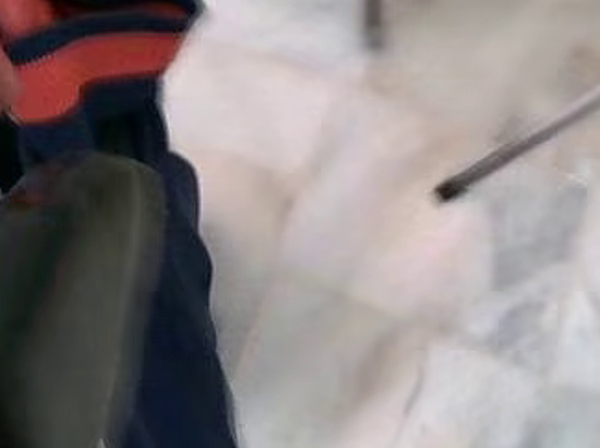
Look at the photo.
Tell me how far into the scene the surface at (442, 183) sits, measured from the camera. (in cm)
94.0
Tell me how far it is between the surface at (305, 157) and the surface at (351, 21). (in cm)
21.2
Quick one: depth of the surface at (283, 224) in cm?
90.5
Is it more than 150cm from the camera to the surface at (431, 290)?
No.
